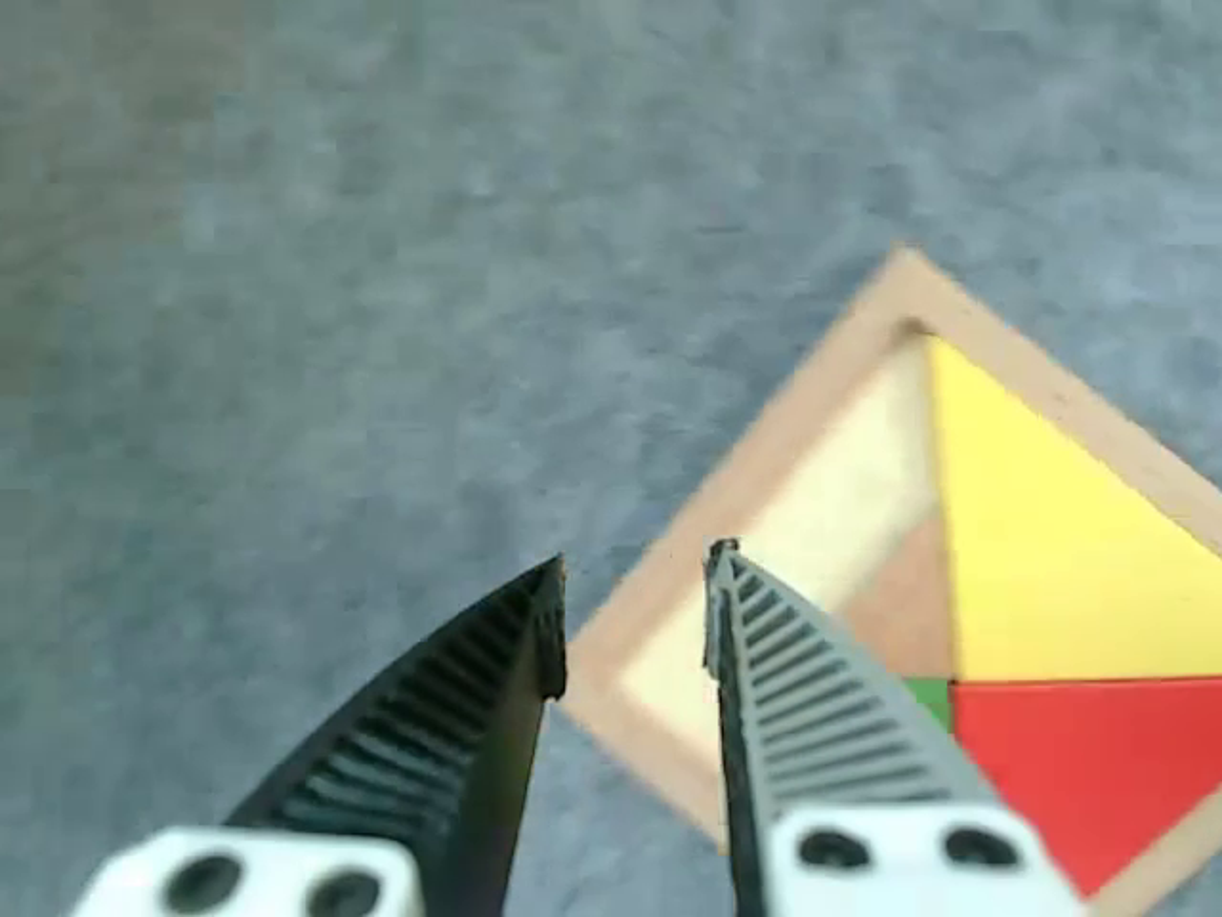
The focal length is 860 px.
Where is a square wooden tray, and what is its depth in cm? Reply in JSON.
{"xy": [764, 461], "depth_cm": 17.9}
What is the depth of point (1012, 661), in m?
0.171
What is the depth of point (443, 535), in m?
0.199
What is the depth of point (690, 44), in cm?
17.0
